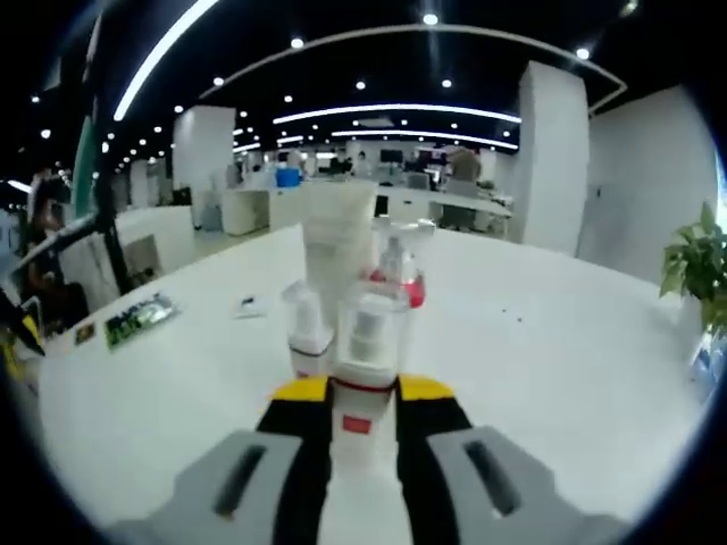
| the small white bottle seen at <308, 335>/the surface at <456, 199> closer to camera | The small white bottle seen at <308, 335>. |
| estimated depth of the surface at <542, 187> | 1.743 m. |
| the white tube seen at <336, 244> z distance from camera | 0.153 m. |
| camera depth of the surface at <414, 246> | 0.137 m. |
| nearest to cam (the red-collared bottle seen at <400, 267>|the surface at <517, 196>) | The red-collared bottle seen at <400, 267>. |
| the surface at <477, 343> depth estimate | 0.275 m. |
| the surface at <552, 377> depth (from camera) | 0.200 m. |
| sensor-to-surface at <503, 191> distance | 4.477 m. |
